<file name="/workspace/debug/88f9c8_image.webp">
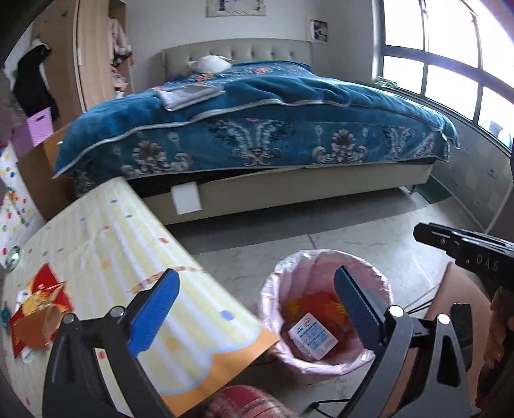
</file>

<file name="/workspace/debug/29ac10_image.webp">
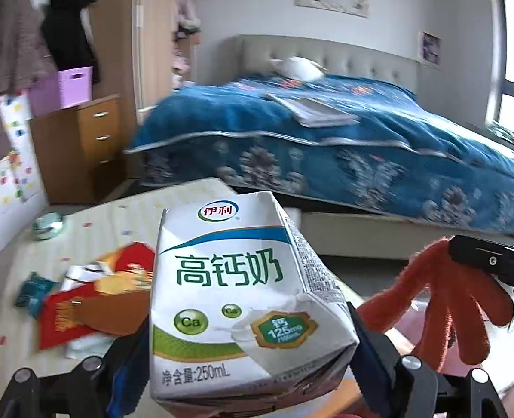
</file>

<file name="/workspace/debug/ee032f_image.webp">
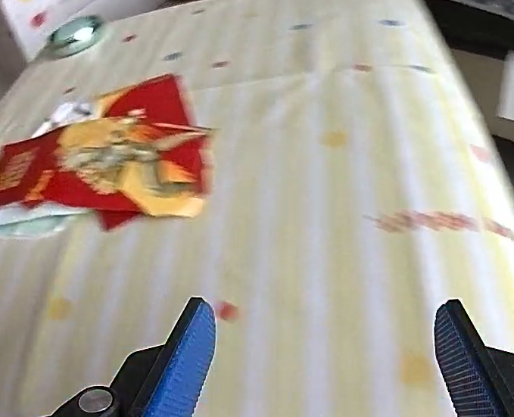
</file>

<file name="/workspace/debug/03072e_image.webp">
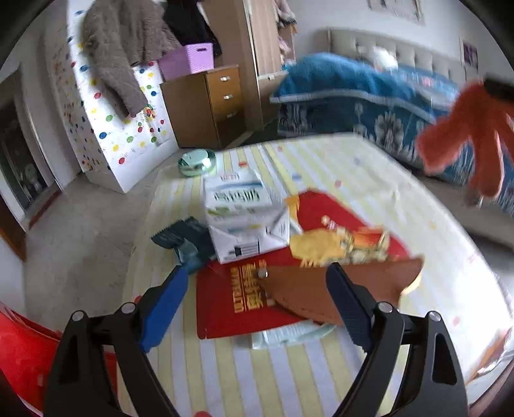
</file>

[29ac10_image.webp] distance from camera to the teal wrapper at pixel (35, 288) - 22.3 centimeters.
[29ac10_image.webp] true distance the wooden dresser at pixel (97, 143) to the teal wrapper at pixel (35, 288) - 130.1 centimeters.
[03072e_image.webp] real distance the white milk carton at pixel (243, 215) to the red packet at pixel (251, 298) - 6.5 centimeters.
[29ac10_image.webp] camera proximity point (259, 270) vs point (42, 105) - Point (259, 270).
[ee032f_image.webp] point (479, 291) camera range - 19.3 centimeters.
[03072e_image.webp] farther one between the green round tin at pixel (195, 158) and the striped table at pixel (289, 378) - The green round tin.
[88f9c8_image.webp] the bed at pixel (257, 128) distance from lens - 49.1 centimeters.
